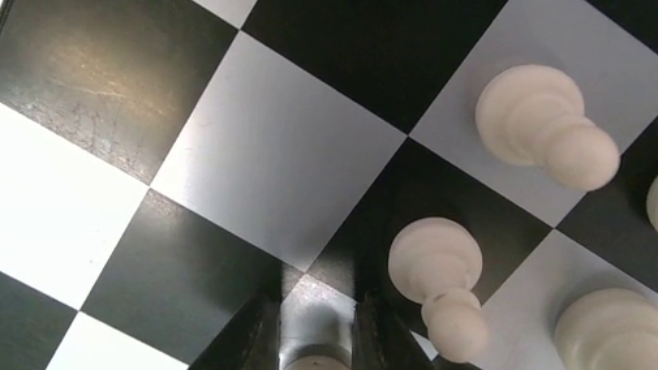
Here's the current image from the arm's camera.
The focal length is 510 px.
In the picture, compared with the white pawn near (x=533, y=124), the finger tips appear lower.
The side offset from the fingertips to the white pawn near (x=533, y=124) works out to 2.9 cm right.
